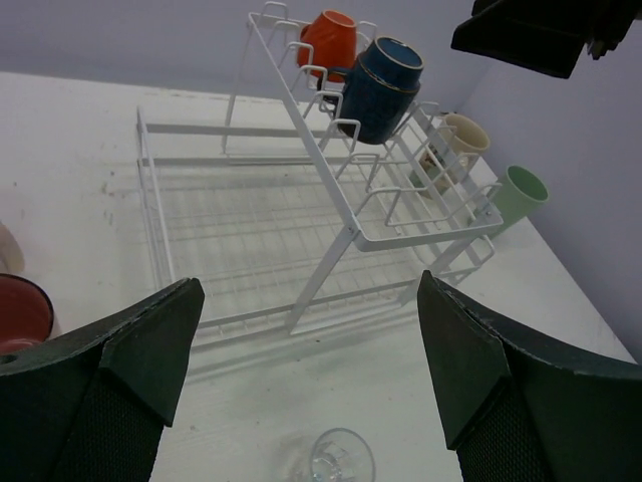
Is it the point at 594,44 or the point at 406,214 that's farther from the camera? the point at 406,214
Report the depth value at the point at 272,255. 54.3 centimeters
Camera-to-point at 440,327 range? 12.3 centimeters
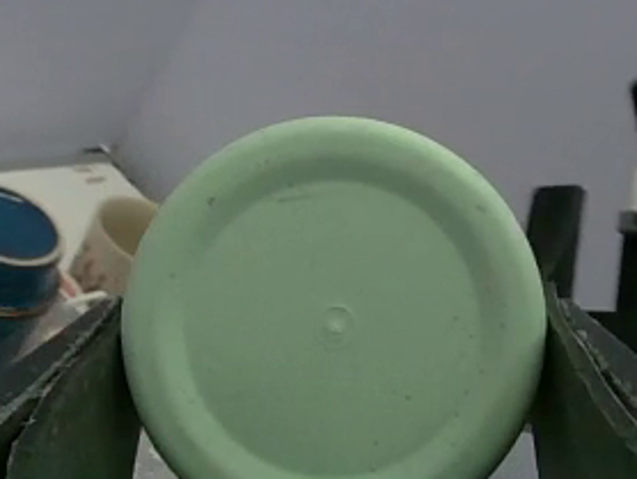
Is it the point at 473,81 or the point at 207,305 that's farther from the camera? the point at 473,81
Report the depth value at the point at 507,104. 86.7 centimeters
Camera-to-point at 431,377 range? 12.7 centimeters
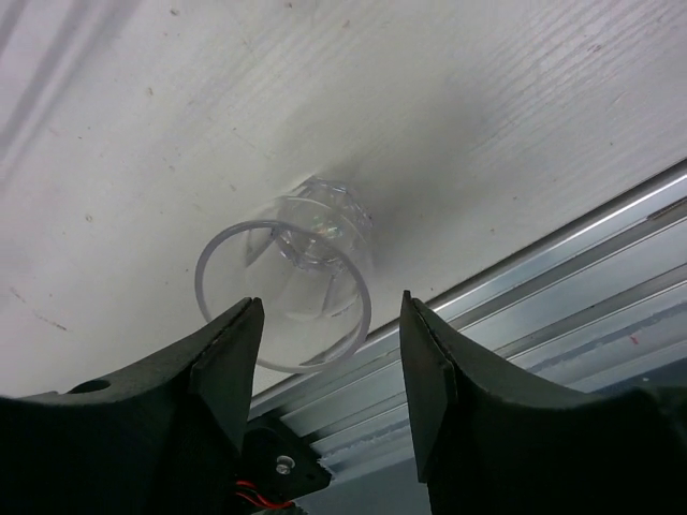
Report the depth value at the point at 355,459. 27.3 centimeters
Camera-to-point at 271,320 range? 23.0 centimeters
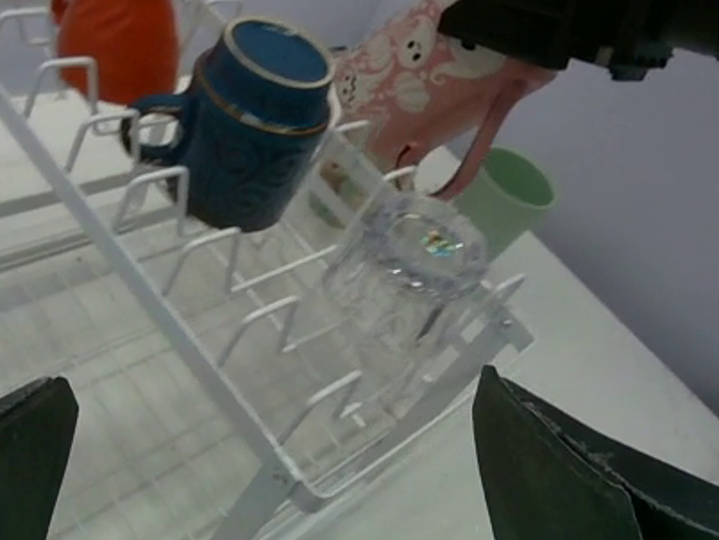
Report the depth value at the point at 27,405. 11.8 centimeters
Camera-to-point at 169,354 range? 53.6 centimeters
